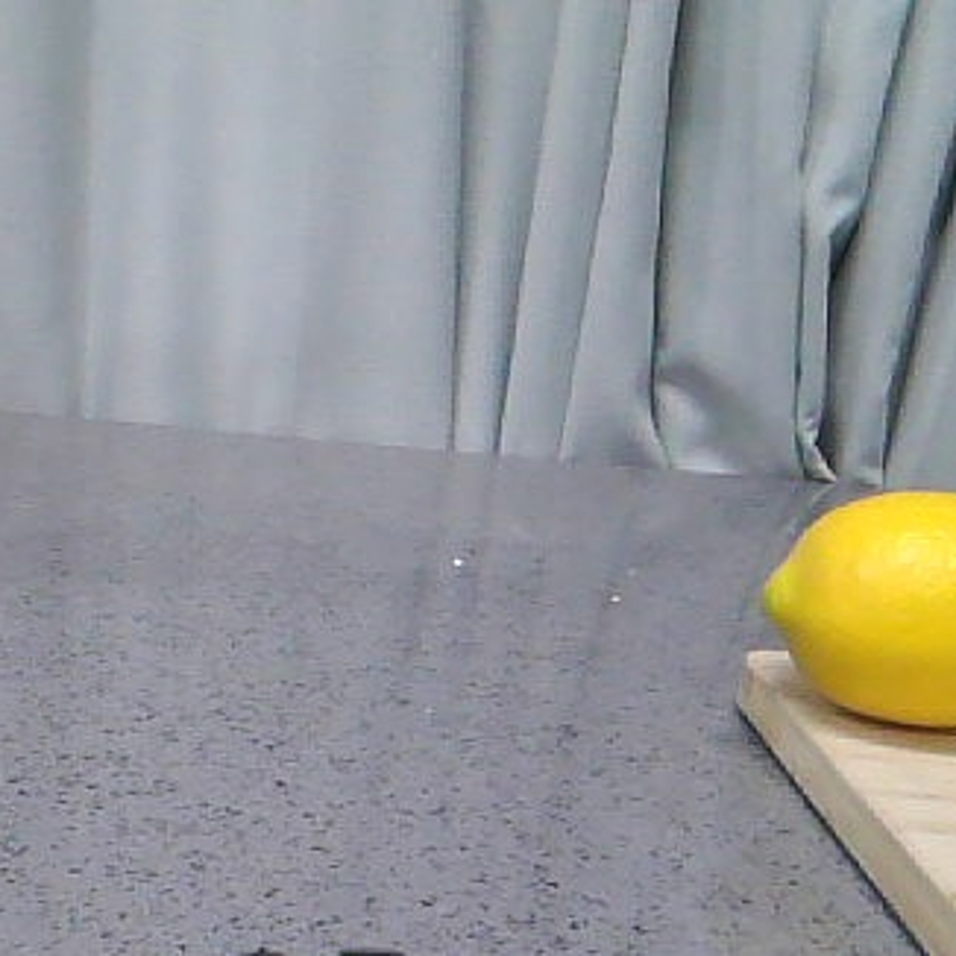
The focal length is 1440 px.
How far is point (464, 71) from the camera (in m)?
0.722
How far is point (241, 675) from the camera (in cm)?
45.0
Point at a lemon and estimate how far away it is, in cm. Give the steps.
Location: (928, 608)
Opposite edges: (938, 494), (938, 725)
Size in the image = 725 - 494 = 231 px
Actual size ≈ 6.2 cm
Depth = focal length × actual size / size in the image = 1440 × 6.2 / 231 = 38.6 cm
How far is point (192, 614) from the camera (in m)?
0.500
